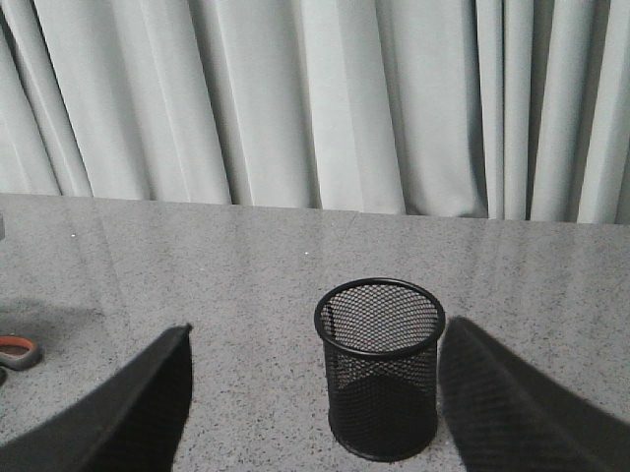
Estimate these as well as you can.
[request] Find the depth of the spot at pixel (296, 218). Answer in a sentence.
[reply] The z-distance from the camera to the spot at pixel (296, 218) is 71.8 cm.
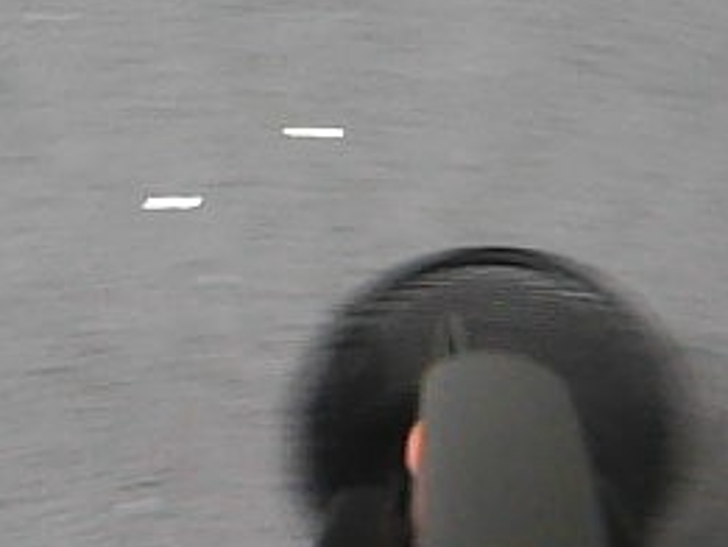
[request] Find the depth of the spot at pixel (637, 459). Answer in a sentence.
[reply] The z-distance from the camera to the spot at pixel (637, 459) is 33.7 cm.
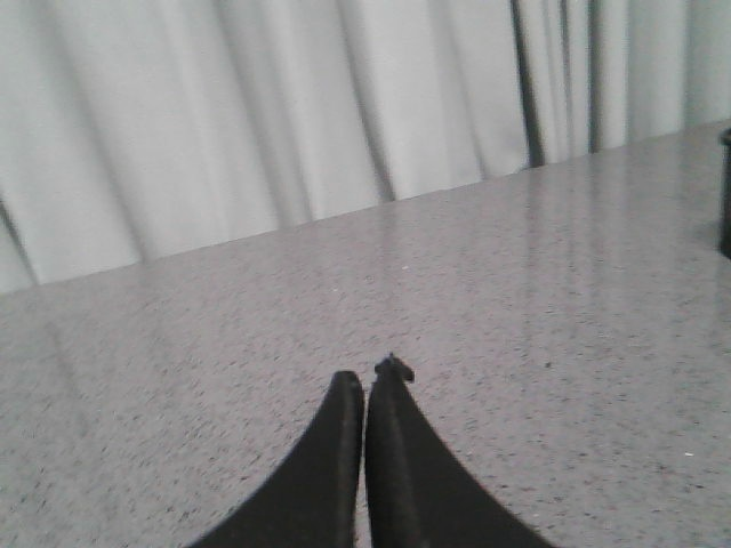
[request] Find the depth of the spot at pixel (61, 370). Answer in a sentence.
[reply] The z-distance from the camera to the spot at pixel (61, 370) is 41.9 cm.
